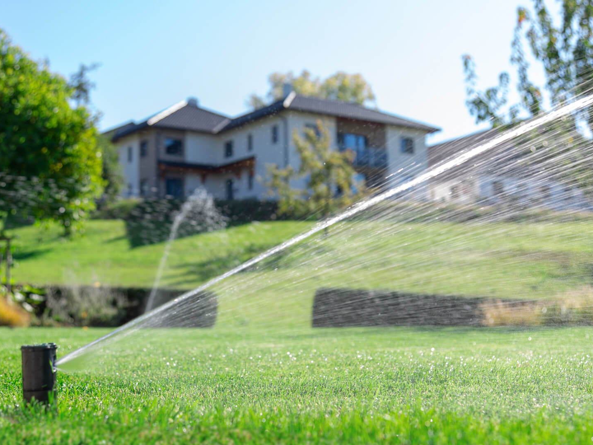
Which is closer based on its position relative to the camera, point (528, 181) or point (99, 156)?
point (528, 181)

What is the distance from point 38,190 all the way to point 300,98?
2041 cm

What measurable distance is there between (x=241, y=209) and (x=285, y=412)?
84.9ft

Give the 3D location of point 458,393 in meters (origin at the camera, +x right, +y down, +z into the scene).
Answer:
(0.83, 0.88, 3.28)

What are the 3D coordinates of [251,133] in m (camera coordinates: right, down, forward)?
(-2.33, -4.61, 33.16)

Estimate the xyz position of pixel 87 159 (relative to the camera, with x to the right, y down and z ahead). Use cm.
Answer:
(-439, -132, 1352)

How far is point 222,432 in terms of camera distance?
8.09 ft

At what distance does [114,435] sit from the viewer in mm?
2417

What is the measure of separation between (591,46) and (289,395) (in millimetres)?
8400

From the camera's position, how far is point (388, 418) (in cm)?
263

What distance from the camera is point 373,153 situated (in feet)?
109

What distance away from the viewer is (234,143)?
35.0 m

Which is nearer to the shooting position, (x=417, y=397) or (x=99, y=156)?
(x=417, y=397)

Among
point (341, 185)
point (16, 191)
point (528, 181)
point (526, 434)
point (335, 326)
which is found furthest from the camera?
point (341, 185)

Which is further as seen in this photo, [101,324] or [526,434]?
[101,324]

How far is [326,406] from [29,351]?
135cm

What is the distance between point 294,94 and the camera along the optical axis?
31.3 meters

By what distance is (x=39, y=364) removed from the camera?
9.30ft

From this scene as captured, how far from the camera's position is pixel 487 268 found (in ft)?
43.8

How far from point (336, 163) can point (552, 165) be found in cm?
1283

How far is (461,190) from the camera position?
13246 mm

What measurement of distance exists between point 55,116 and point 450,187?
27.1 ft

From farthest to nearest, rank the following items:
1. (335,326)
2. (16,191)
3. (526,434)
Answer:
(16,191) → (335,326) → (526,434)
